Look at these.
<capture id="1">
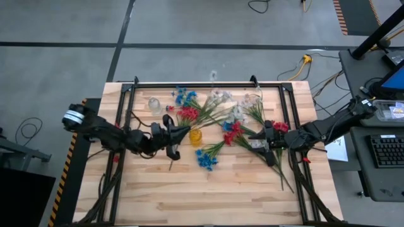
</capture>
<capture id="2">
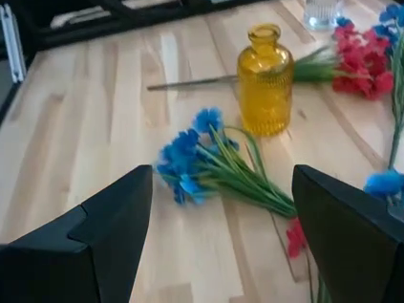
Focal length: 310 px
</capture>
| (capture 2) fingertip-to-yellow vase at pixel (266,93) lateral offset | Right 2.5 inches |
